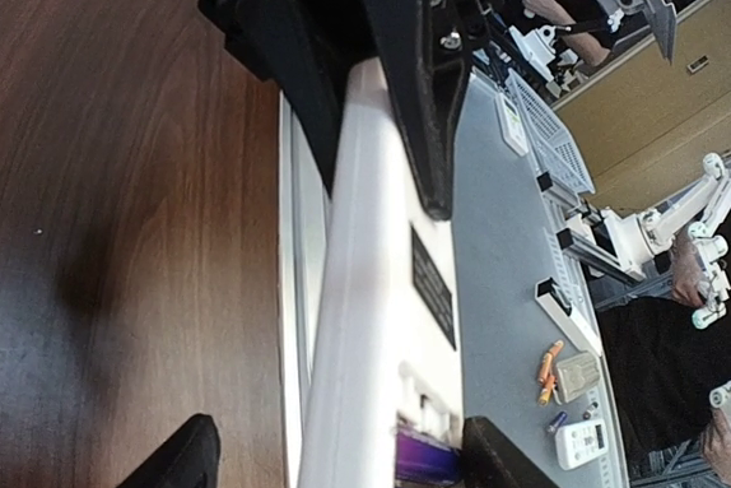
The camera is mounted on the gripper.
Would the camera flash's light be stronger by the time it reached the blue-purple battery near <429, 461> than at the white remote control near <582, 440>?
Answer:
Yes
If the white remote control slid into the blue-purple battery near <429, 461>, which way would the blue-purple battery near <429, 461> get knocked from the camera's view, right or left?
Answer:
Left
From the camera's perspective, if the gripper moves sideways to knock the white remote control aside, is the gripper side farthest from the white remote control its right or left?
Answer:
Left
